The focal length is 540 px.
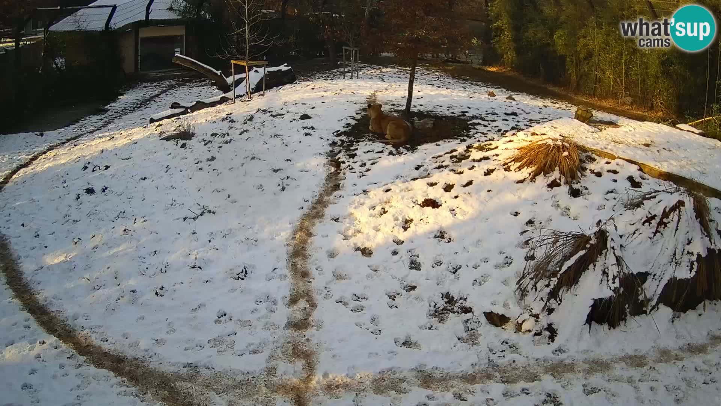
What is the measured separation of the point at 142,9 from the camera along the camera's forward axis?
69.5 feet

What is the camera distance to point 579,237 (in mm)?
6137

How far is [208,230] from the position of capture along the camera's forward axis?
7.90 m

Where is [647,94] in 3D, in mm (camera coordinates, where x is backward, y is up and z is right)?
(-13820, 2754, 7299)

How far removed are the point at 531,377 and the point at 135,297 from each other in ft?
15.2

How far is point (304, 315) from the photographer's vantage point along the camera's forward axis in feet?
20.3

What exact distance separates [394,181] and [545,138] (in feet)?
8.31

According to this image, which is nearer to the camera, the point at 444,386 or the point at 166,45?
the point at 444,386

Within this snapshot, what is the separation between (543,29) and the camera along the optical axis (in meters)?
17.6

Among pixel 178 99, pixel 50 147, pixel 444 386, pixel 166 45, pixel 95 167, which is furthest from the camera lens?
pixel 166 45

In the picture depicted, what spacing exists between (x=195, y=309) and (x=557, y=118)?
8210 mm

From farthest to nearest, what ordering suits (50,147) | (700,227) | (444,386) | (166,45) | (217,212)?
(166,45) → (50,147) → (217,212) → (700,227) → (444,386)

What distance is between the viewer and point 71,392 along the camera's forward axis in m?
5.14

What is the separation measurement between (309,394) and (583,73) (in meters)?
14.1

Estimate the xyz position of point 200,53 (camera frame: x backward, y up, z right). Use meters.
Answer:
(-22.39, 6.16, -6.58)

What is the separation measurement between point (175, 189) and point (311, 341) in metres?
4.57

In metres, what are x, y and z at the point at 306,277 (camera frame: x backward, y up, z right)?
(-6.82, -0.94, -0.68)

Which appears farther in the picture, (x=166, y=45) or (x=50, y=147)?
(x=166, y=45)

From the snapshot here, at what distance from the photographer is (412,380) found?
5266 millimetres

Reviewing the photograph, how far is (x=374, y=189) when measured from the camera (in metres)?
8.40

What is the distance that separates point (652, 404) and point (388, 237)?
141 inches

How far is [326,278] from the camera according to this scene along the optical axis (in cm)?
679

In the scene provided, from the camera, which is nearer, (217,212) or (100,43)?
(217,212)
